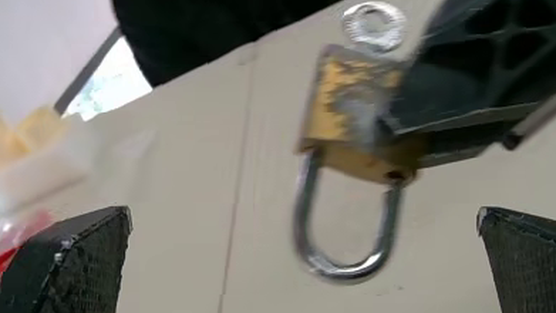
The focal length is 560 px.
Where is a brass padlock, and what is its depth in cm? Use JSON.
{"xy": [356, 84], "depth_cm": 11.0}
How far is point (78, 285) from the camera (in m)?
0.08
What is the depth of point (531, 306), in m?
0.09
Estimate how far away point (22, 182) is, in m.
0.64
